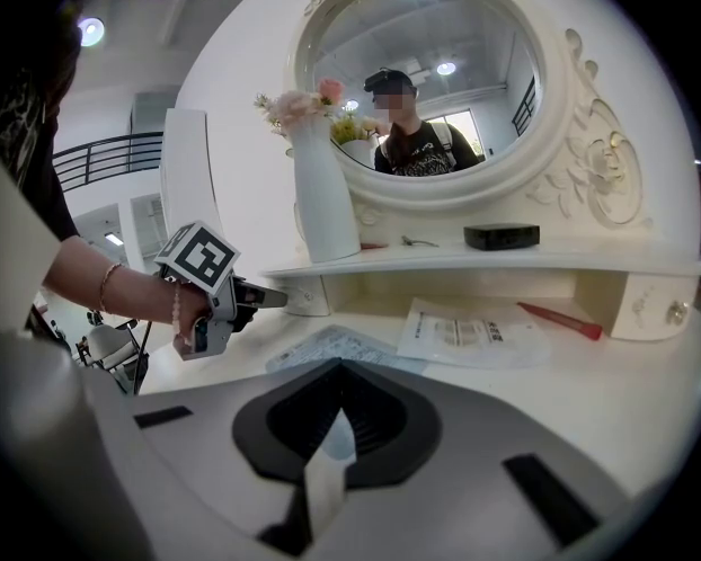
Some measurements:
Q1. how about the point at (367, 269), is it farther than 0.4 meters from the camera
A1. no

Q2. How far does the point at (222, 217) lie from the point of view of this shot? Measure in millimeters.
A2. 748 millimeters

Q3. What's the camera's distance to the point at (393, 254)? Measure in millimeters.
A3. 214 millimeters

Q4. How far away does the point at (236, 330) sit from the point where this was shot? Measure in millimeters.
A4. 228 millimeters

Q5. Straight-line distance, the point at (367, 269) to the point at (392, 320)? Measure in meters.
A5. 0.08 meters

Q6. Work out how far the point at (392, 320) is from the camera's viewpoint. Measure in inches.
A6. 9 inches

